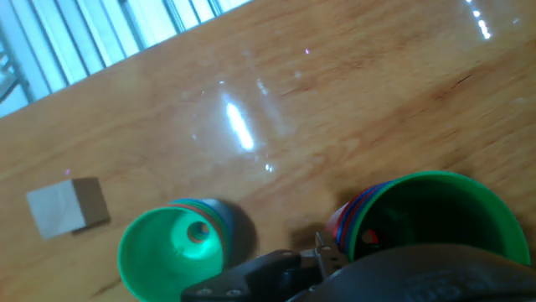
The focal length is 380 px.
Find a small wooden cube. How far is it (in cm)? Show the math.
Position in the image: (68, 205)
Opposite edges: (60, 182), (75, 230)
Size in pixels = √((75 - 60)² + (230 - 182)²) = 50 px
True size ≈ 4.9 cm
Depth = focal length × true size / size in pixels = 380 × 4.9 / 50 = 37.2 cm
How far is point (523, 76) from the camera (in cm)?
40.5
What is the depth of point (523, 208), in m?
0.407
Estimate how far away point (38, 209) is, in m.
0.368
